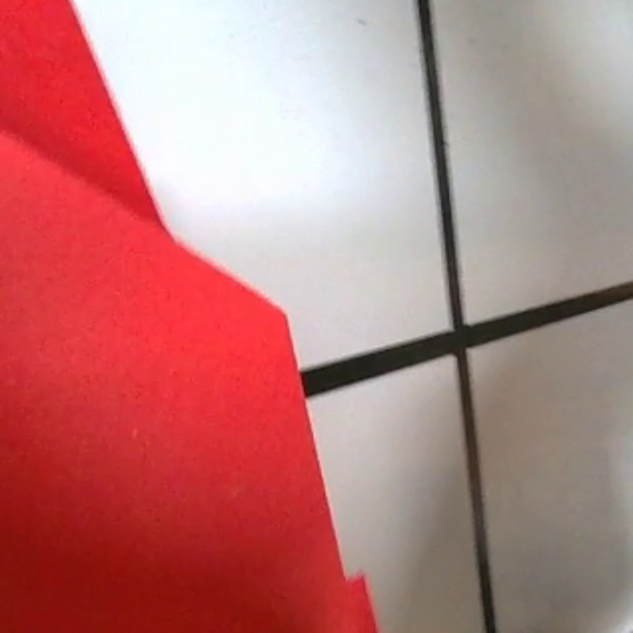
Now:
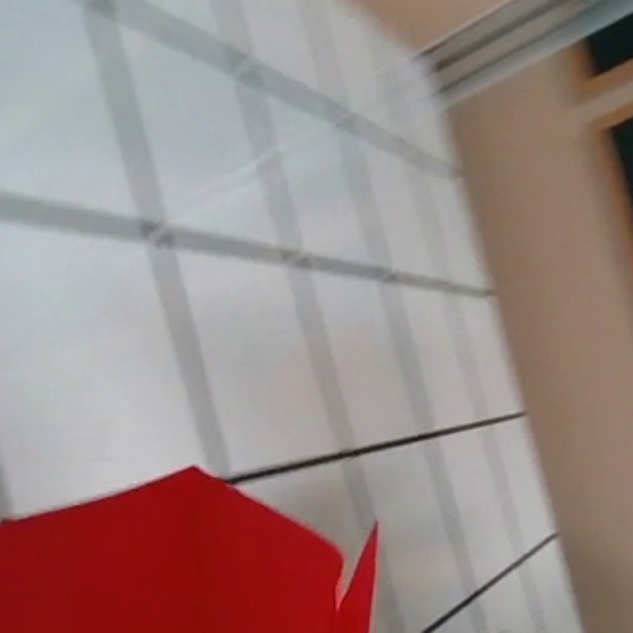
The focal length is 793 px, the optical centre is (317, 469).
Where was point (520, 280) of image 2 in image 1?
out of view
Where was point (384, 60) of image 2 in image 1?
out of view
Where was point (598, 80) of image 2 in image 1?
out of view
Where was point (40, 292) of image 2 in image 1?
out of view
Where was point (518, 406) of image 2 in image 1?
out of view
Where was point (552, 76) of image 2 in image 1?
out of view
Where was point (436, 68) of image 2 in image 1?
out of view
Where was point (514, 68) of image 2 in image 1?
out of view
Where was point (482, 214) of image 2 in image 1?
out of view
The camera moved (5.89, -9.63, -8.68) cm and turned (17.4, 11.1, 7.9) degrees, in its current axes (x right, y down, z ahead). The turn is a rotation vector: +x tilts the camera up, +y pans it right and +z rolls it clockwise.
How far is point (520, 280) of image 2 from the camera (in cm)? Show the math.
Match in image 1: out of view, so can't triangulate
Depth ~ 68.7 cm
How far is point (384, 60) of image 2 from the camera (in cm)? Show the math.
Match in image 1: out of view, so can't triangulate
Depth ~ 55.9 cm
